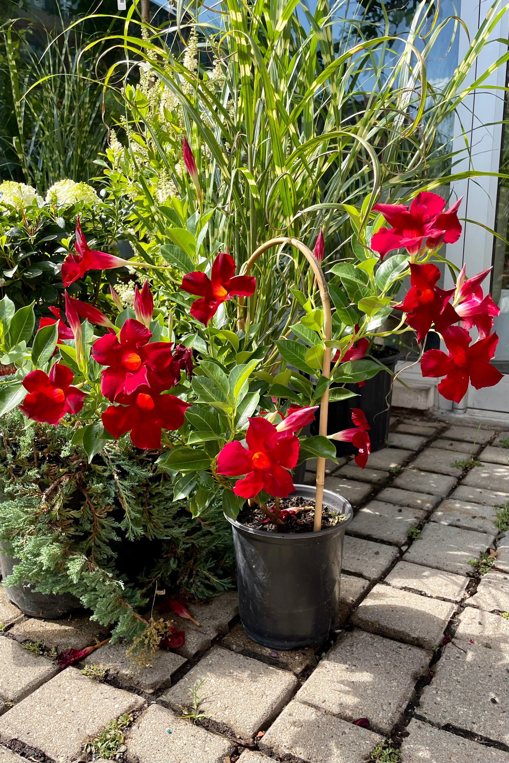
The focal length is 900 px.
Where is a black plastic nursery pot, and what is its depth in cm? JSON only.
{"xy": [291, 579], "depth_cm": 138.0}
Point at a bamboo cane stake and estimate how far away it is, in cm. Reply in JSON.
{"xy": [326, 349], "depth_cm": 124.1}
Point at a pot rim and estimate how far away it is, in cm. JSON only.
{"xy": [299, 535], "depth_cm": 134.0}
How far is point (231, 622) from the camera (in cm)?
150.6
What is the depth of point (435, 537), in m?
1.80
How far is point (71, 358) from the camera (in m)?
1.20
